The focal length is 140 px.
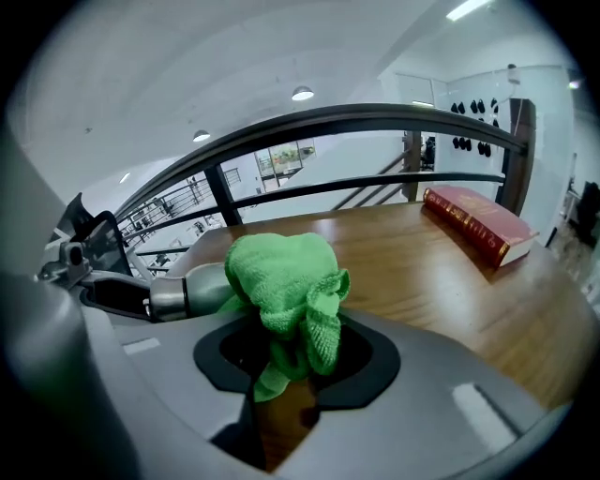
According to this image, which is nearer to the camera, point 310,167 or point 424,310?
point 424,310

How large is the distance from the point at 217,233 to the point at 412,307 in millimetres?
519

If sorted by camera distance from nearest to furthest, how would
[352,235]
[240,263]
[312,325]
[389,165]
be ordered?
[312,325], [240,263], [352,235], [389,165]

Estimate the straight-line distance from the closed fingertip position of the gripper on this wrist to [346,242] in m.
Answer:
0.197

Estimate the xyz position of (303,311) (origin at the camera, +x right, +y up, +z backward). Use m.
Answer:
(0.002, -0.046, -0.078)

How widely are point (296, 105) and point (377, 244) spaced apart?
5420 mm

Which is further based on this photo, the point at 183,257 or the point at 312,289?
the point at 183,257

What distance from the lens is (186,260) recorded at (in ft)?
1.095

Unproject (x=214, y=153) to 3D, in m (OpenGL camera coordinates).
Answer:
(-0.292, 0.274, -0.396)

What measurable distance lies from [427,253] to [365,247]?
113 mm

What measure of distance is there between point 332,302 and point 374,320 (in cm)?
2.8

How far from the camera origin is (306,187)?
0.468 m

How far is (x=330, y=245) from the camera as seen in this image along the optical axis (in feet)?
0.905

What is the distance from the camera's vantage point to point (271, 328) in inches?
2.84

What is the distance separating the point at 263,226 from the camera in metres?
0.408

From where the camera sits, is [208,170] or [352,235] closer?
[352,235]

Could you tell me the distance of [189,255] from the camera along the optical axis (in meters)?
0.352

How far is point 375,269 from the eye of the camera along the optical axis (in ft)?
0.662

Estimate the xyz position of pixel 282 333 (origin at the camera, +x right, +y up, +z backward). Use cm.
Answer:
(-1.1, -5.9, -7.4)

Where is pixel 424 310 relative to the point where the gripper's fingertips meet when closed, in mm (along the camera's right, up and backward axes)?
(157, -40, -20)

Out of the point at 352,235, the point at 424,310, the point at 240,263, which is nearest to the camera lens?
the point at 240,263

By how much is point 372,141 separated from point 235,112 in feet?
14.858

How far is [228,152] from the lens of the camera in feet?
1.306

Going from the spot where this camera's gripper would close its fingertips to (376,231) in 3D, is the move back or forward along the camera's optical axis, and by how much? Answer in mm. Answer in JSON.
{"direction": "forward", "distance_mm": 175}

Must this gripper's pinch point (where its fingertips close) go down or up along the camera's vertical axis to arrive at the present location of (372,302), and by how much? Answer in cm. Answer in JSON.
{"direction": "down", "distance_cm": 3.4}

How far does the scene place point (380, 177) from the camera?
0.426 metres

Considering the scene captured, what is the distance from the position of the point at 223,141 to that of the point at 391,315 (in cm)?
58.4
